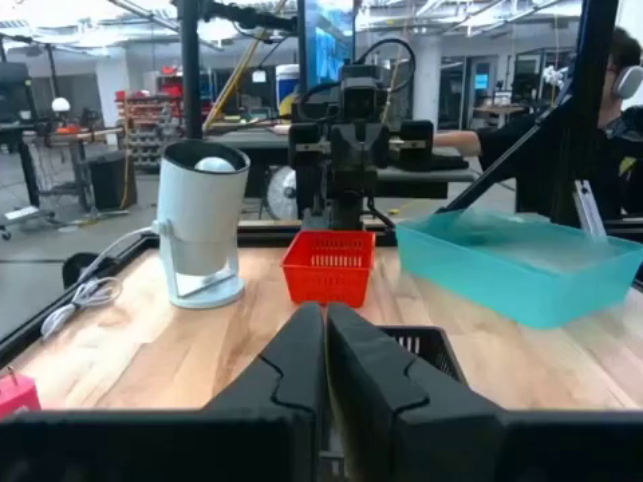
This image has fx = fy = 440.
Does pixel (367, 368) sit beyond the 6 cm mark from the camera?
Yes
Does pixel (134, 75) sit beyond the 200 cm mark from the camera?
Yes
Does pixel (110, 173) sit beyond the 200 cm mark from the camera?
Yes
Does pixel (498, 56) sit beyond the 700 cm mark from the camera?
No
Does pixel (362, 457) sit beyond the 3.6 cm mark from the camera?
Yes
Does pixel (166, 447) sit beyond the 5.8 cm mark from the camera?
No
